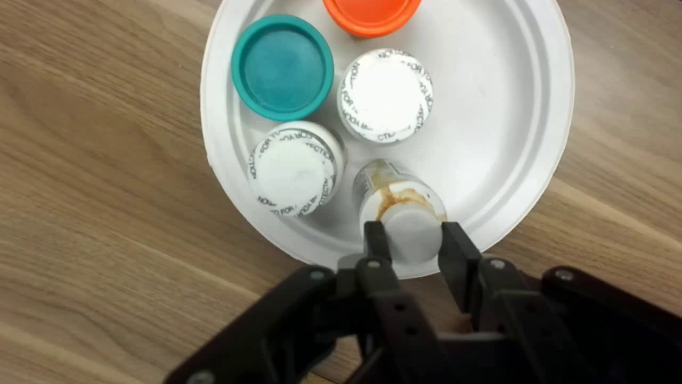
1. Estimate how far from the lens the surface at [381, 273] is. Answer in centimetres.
Approximately 12.2 cm.
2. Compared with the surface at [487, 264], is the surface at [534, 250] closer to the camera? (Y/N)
N.
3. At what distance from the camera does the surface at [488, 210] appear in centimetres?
Approximately 24.4 cm.
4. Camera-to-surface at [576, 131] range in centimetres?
Approximately 24.7 cm.
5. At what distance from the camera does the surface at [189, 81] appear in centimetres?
Approximately 24.9 cm.
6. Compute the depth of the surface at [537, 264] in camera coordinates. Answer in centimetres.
Approximately 26.5 cm.
